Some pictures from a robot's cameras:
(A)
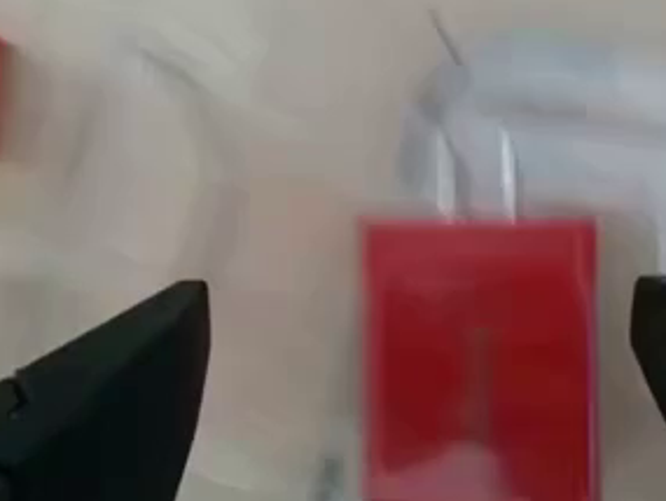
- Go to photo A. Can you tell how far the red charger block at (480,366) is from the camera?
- 14.3 centimeters.
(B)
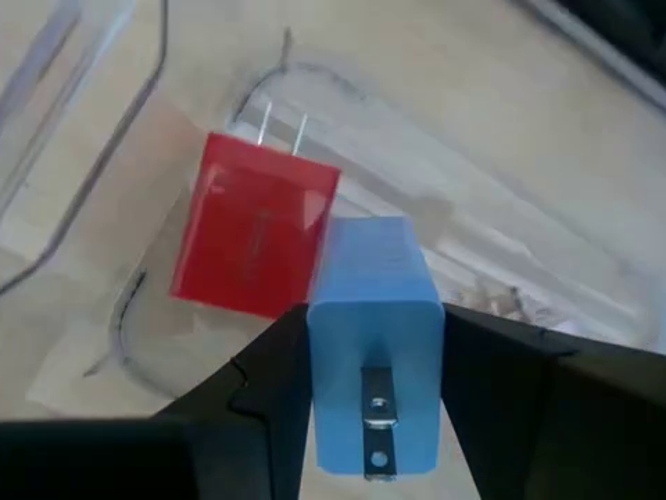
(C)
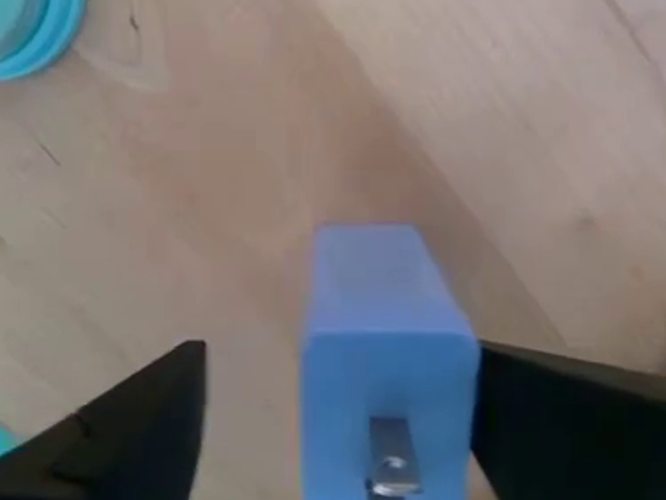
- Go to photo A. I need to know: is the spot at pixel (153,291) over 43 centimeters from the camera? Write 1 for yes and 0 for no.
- 0
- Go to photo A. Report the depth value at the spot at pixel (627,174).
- 16.7 centimeters.
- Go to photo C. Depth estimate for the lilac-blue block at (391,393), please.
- 8.6 centimeters.
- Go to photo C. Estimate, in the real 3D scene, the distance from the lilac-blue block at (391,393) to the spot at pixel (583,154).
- 8.0 centimeters.
